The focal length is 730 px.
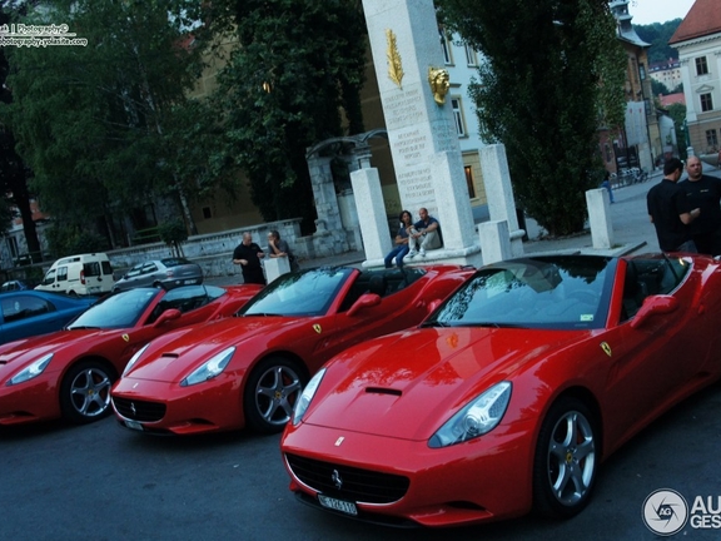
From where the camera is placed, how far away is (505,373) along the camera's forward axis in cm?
398

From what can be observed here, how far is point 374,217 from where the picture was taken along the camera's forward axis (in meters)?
14.9

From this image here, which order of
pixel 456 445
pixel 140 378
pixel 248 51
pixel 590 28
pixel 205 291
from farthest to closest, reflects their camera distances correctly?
pixel 248 51, pixel 590 28, pixel 205 291, pixel 140 378, pixel 456 445

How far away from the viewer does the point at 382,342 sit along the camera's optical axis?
5104mm

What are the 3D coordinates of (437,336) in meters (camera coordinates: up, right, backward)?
(-0.44, 0.52, -4.92)

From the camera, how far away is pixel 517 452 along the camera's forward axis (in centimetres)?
365

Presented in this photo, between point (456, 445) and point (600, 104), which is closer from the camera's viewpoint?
point (456, 445)

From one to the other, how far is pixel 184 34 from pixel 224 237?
32.2ft

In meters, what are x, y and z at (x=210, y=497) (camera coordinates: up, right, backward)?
(-1.55, -1.02, -4.97)

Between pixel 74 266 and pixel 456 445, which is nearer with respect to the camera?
pixel 456 445

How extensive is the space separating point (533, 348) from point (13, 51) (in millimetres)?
36171

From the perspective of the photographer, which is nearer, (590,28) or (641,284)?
(641,284)

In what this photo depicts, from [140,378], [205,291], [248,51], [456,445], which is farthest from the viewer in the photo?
[248,51]

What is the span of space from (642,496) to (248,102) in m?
25.1

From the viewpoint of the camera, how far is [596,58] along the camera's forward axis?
697 inches

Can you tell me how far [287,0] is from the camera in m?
26.4

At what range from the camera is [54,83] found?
107ft

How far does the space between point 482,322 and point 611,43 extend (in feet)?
49.3

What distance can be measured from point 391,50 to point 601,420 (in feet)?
43.9

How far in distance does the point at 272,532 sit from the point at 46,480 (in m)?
2.70

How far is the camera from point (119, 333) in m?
8.16

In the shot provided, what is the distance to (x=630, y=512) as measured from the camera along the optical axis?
3.91 metres

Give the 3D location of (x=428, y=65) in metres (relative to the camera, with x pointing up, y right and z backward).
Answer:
(4.58, 1.53, -16.36)
